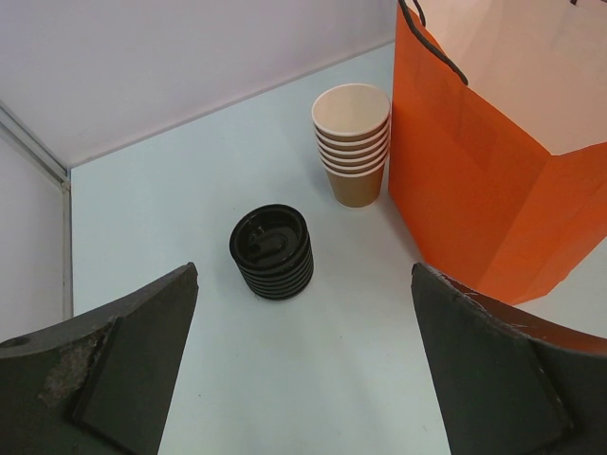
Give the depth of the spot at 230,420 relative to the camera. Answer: around 39.5 centimeters
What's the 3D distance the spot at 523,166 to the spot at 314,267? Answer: around 29.8 centimeters
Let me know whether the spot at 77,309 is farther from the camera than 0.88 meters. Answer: no
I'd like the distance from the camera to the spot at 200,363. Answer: around 43.3 centimeters
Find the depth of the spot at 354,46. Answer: around 73.2 centimeters
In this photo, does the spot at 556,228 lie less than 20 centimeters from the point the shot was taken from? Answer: no
